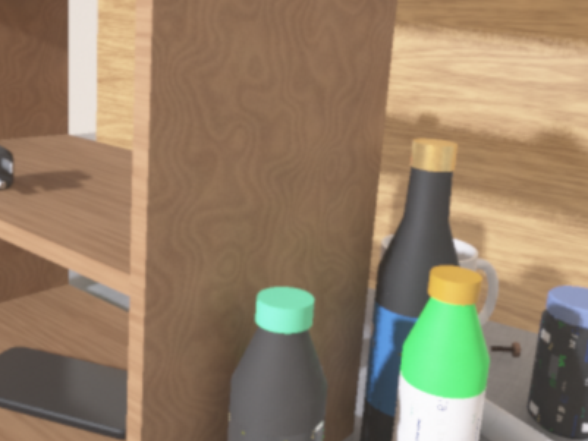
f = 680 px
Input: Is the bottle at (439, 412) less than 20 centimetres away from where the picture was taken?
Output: No
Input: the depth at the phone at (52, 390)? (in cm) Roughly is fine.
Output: 53 centimetres
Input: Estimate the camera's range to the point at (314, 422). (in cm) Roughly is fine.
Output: 36 centimetres
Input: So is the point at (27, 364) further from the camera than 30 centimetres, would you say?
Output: Yes
